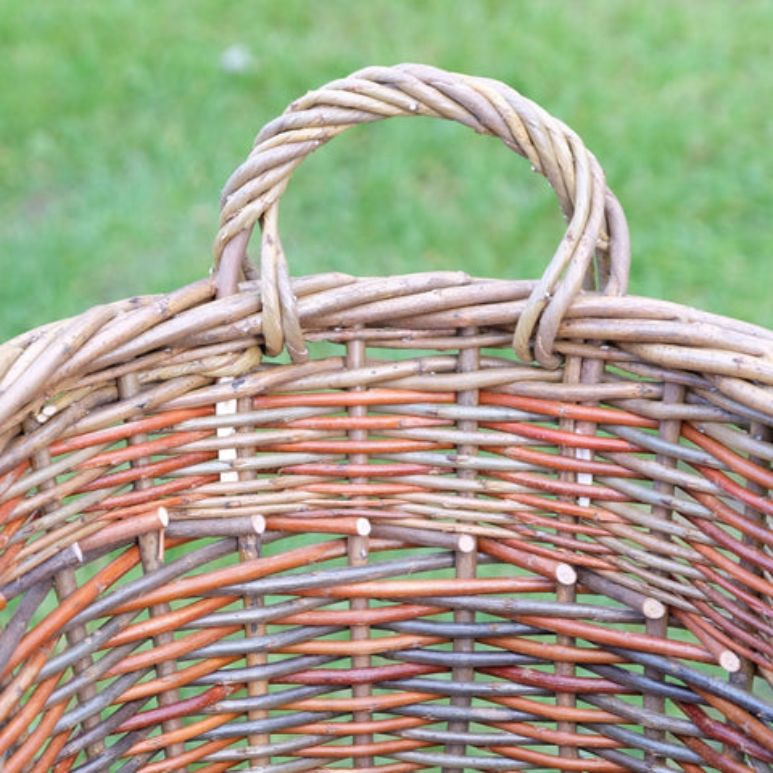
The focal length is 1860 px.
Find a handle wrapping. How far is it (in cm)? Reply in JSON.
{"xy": [434, 100], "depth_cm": 73.7}
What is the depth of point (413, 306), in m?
0.758
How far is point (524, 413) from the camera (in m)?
0.790
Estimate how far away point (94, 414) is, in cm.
75.4
